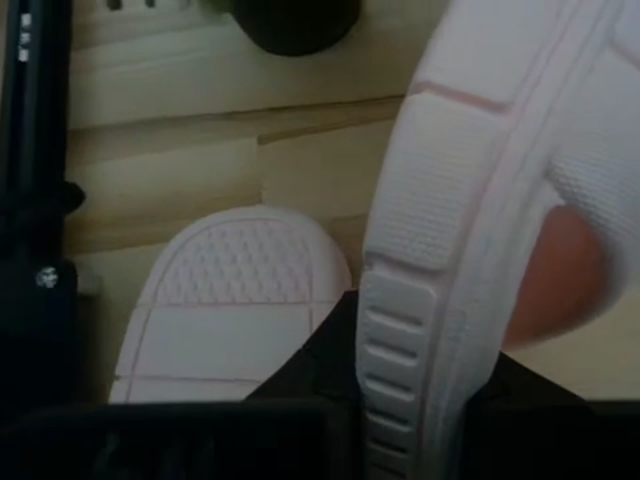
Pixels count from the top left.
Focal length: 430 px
What's the camera's distance to the surface at (184, 104) in m? Round it.

0.23 m.

What's the camera's distance to the surface at (123, 280) in m? Round it.

0.22 m.

What's the camera's distance to the surface at (263, 159) in m? Round it.

0.22 m.

What's the camera's distance to the surface at (231, 92) in m? Round it.

0.23 m.

What's the camera's distance to the surface at (40, 23) in m? Round it.

0.24 m.

What's the camera's distance to the surface at (334, 227) in m? Round it.

0.20 m.

